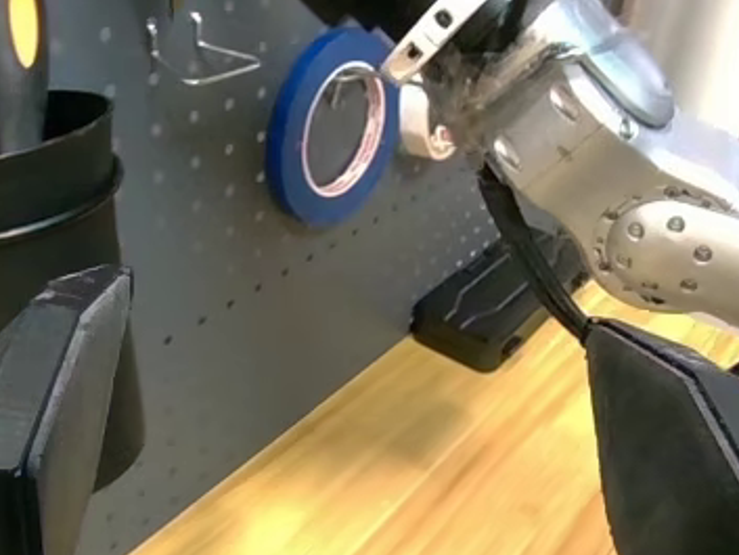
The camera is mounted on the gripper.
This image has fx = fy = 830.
Prompt: Could you tell me how far apart pixel (708, 457) and pixel (451, 455) really are (centimeters)? Tell me briefly.
Response: roughly 49.2 centimeters

Prompt: I need the actual distance from pixel (250, 231) to pixel (47, 547), not the on-screen one. Answer in centimeters. Tell me briefly.
Response: Around 35.6 centimeters, point to point.

Prompt: What distance is pixel (250, 231) from the camera at (centimeters)? Answer in a sentence.
Response: The camera is 43.8 centimeters from pixel (250, 231).

Prompt: Give the 3D distance separating pixel (118, 126) and pixel (294, 472). Answer in centimeters. Tell me briefly.
Response: About 29.6 centimeters apart.

Prompt: Give me the range from the camera to pixel (118, 126). Answer in centimeters. Answer in a sentence.
Response: I'd say 34.7 centimeters.

Prompt: Which one's nearer, pixel (708, 457) or pixel (294, 472)? Tell me briefly.
Response: Closer: pixel (708, 457)

Prompt: distance from camera to pixel (47, 547) (centimeters)? Answer in a sentence.
Response: That's 8.7 centimeters.

Prompt: what depth is pixel (633, 239) at
Answer in centimeters. Answer in a sentence.
Response: The depth is 27.7 centimeters.

